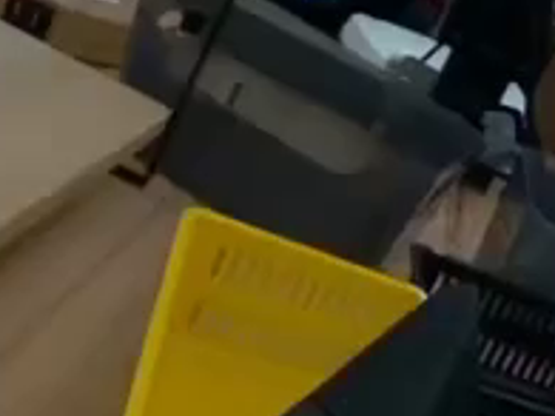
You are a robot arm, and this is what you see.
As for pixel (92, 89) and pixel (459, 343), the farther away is pixel (92, 89).
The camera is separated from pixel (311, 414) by 7cm.
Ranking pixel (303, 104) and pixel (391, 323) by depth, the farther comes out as pixel (303, 104).
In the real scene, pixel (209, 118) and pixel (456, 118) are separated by 26cm, point to point.
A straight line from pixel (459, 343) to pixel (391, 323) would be 32cm long.
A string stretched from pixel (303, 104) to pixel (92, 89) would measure 25cm.
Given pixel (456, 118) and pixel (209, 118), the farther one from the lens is pixel (456, 118).
